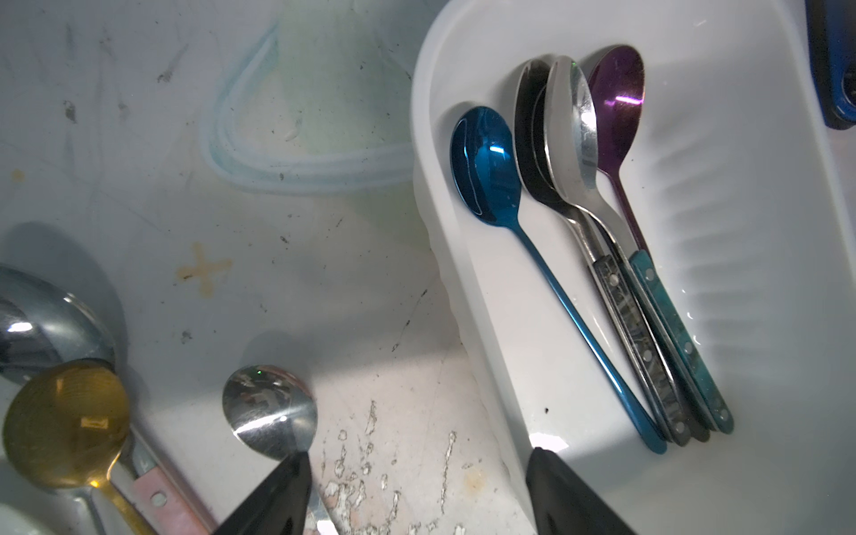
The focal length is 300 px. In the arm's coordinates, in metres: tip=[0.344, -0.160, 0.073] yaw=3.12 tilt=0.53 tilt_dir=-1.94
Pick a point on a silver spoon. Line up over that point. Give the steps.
Silver spoon: at (269, 405)
Where the gripper would land: (398, 387)
Gap right in the picture ≈ -0.055 m
Gap up in the picture ≈ 0.003 m
Picture right, in the arm's axes = (cos(yaw), sin(yaw)) = (cos(3.12), sin(3.12)) = (-1.000, 0.022)
Picture up, in the arm's axes = (-sin(yaw), cos(yaw)) = (-0.022, -1.000)
Move = gap right × picture right + gap up × picture up = -0.055 × (-1.000, 0.022) + 0.003 × (-0.022, -1.000) = (0.055, -0.004) m
Goal = tip + move = (0.344, -0.160) + (0.055, -0.004) = (0.399, -0.164) m
Distance to move = √(0.055² + (-0.004)²) = 0.055 m
Lined up to begin with (within 0.02 m)? 0.055 ≥ 0.02, so no
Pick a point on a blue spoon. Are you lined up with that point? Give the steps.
Blue spoon: at (483, 146)
Where the gripper would land: (398, 387)
Gap right in the picture ≈ 0.037 m
Gap up in the picture ≈ 0.109 m
Picture right, in the arm's axes = (cos(yaw), sin(yaw)) = (cos(3.12), sin(3.12)) = (-1.000, 0.022)
Picture up, in the arm's axes = (-sin(yaw), cos(yaw)) = (-0.022, -1.000)
Move = gap right × picture right + gap up × picture up = 0.037 × (-1.000, 0.022) + 0.109 × (-0.022, -1.000) = (-0.039, -0.108) m
Goal = tip + move = (0.344, -0.160) + (-0.039, -0.108) = (0.305, -0.268) m
Distance to move = √((-0.039)² + (-0.108)²) = 0.115 m
Lined up (within 0.02 m)? 0.115 ≥ 0.02, so no
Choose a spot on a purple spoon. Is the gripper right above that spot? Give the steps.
Purple spoon: at (616, 80)
Where the gripper would land: (398, 387)
Gap right in the picture ≈ 0.105 m
Gap up in the picture ≈ 0.143 m
Picture right, in the arm's axes = (cos(yaw), sin(yaw)) = (cos(3.12), sin(3.12)) = (-1.000, 0.022)
Picture up, in the arm's axes = (-sin(yaw), cos(yaw)) = (-0.022, -1.000)
Move = gap right × picture right + gap up × picture up = 0.105 × (-1.000, 0.022) + 0.143 × (-0.022, -1.000) = (-0.108, -0.141) m
Goal = tip + move = (0.344, -0.160) + (-0.108, -0.141) = (0.236, -0.301) m
Distance to move = √((-0.108)² + (-0.141)²) = 0.178 m
Lined up (within 0.02 m)? 0.178 ≥ 0.02, so no
